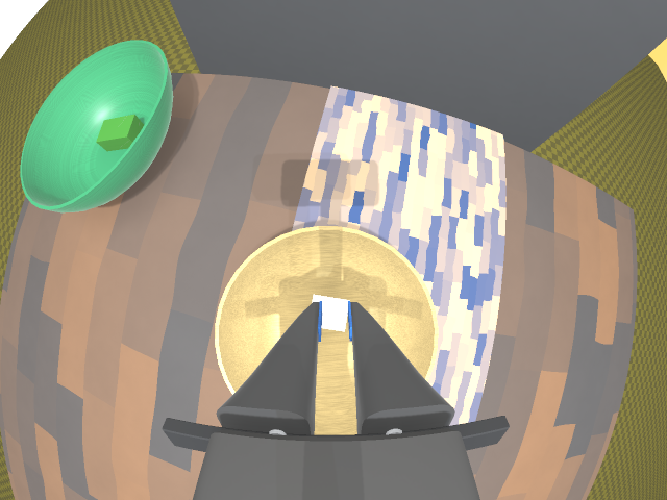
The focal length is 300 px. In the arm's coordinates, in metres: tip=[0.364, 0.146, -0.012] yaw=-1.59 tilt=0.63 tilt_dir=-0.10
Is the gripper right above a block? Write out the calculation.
Block: at (332, 311)
Where the gripper would land if lowered straight down: (330, 307)
Gap right in the image ~ 0.002 m
Gap up in the image ~ -0.004 m
Image right, in the arm's axes = (cos(yaw), sin(yaw)) = (cos(-1.59), sin(-1.59)) = (-0.019, -1.000)
Image up, in the arm's axes = (-sin(yaw), cos(yaw)) = (1.000, -0.019)
Move = gap right * image right + gap up * image up = 0.002 * (-0.019, -1.000) + (-0.004) * (1.000, -0.019) = (-0.004, -0.002) m
Goal = tip + move = (0.364, 0.146) + (-0.004, -0.002) = (0.360, 0.144) m
Length of the move = sqrt((-0.004)**2 + (-0.002)**2) = 0.004 m
Lined up (within 0.02 m)? 0.004 < 0.02, so yes
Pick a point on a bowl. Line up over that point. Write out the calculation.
Bowl: at (327, 272)
Where the gripper would land if lowered straight down: (330, 307)
Gap right in the image ~ -0.002 m
Gap up in the image ~ 0.028 m
Image right, in the arm's axes = (cos(yaw), sin(yaw)) = (cos(-1.59), sin(-1.59)) = (-0.019, -1.000)
Image up, in the arm's axes = (-sin(yaw), cos(yaw)) = (1.000, -0.019)
Move = gap right * image right + gap up * image up = -0.002 * (-0.019, -1.000) + 0.028 * (1.000, -0.019) = (0.028, 0.001) m
Goal = tip + move = (0.364, 0.146) + (0.028, 0.001) = (0.392, 0.147) m
Length of the move = sqrt(0.028**2 + 0.001**2) = 0.028 m
Lined up before moving (within 0.02 m)? 0.028 >= 0.02, so no
